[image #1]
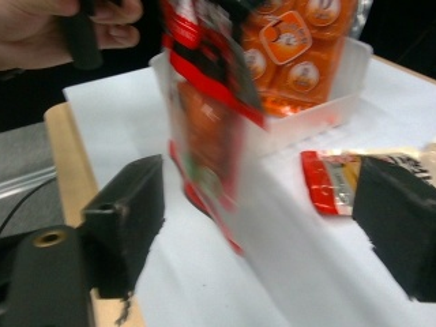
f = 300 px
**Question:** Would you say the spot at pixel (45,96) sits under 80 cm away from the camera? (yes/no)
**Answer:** No

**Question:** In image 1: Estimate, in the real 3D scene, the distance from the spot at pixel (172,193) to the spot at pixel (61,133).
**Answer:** Approx. 22.9 cm

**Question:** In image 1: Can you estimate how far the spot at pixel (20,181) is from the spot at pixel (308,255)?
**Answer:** Approx. 140.1 cm

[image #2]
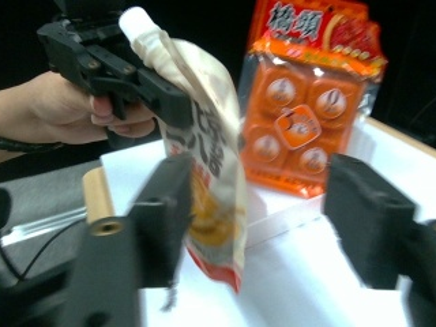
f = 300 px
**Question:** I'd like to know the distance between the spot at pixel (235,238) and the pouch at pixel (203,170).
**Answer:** Approx. 4.4 cm

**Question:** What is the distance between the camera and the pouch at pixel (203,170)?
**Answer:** Approx. 17.1 cm

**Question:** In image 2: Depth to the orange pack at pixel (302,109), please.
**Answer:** Approx. 39.4 cm

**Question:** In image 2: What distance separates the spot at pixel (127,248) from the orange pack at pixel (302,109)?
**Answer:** Approx. 36.8 cm

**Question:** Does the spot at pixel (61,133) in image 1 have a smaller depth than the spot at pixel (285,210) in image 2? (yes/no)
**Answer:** No

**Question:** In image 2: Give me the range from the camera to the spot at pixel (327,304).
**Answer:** Approx. 29.5 cm

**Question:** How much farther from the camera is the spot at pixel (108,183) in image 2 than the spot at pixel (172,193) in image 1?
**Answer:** 18.4 cm

